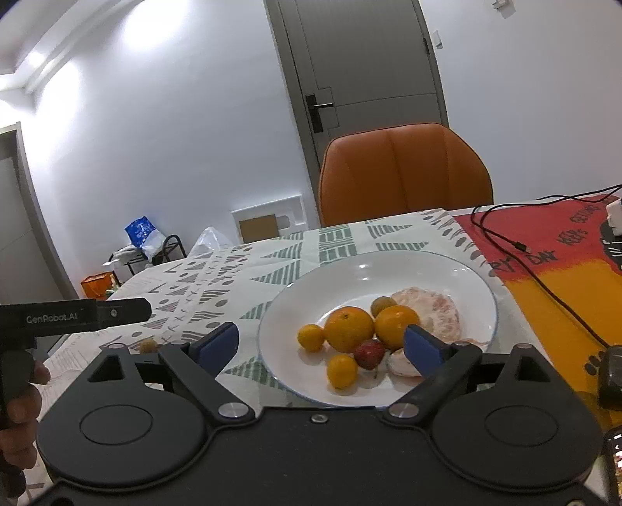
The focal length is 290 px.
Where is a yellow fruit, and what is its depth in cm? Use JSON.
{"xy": [348, 325], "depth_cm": 23.0}
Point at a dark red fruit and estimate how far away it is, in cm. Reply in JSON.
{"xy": [370, 352], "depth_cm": 21.1}
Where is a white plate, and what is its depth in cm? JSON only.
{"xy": [353, 280], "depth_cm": 31.5}
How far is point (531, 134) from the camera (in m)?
0.74
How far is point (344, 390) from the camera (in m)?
0.20
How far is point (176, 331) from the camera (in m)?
0.32
